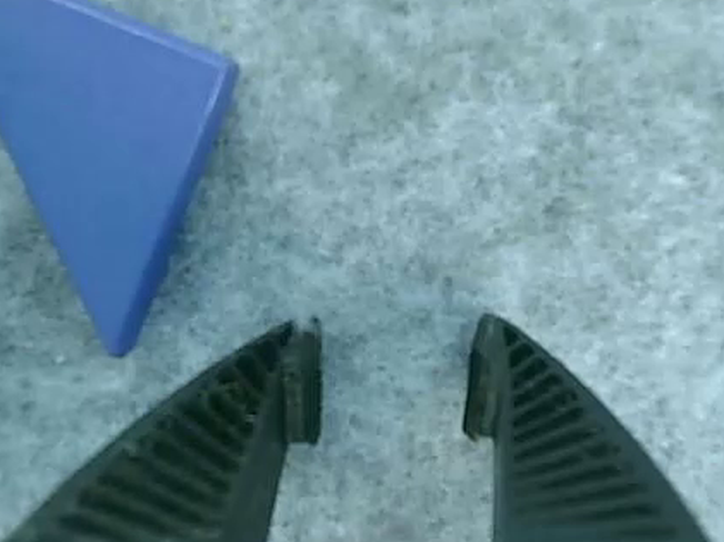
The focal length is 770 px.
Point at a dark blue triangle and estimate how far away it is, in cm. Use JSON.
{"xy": [105, 107], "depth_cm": 10.6}
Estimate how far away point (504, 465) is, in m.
0.089
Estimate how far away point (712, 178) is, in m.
0.117
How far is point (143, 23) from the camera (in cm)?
10.7
